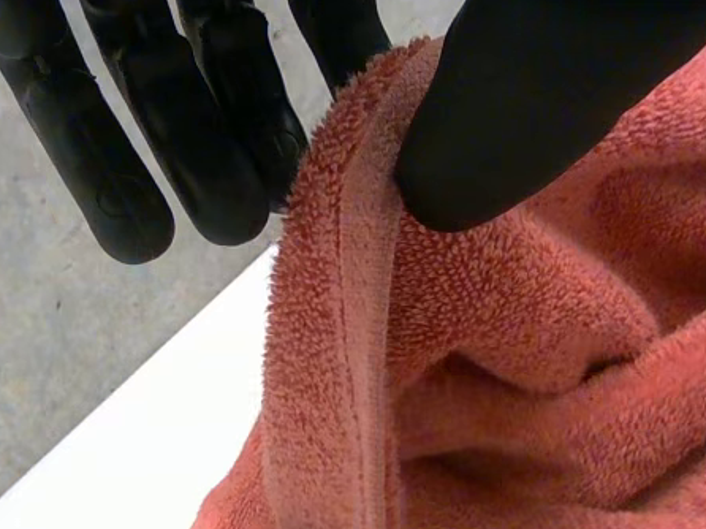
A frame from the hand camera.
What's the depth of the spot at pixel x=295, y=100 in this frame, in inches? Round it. 26 inches
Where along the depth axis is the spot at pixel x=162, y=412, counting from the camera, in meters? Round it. 0.49 meters
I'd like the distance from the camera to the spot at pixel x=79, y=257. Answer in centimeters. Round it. 57 centimeters
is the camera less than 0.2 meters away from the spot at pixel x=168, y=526 No
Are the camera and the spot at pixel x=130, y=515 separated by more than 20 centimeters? Yes
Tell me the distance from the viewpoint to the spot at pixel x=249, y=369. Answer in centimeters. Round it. 45 centimeters
